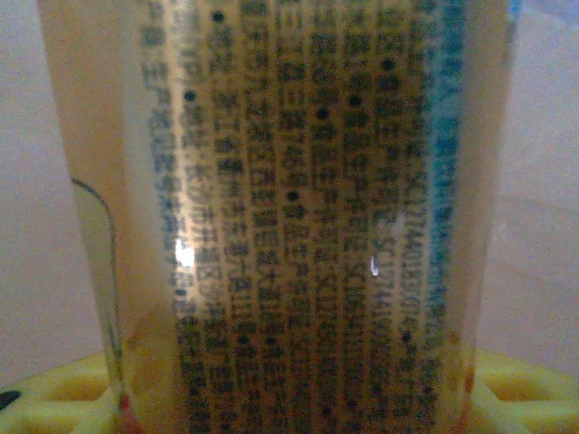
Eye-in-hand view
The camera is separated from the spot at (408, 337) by 60 mm.
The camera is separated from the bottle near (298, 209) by 55 mm.
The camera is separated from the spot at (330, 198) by 55 mm.
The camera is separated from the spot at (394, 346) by 60 mm.
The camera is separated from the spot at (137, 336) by 60 mm.
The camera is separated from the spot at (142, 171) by 54 mm.
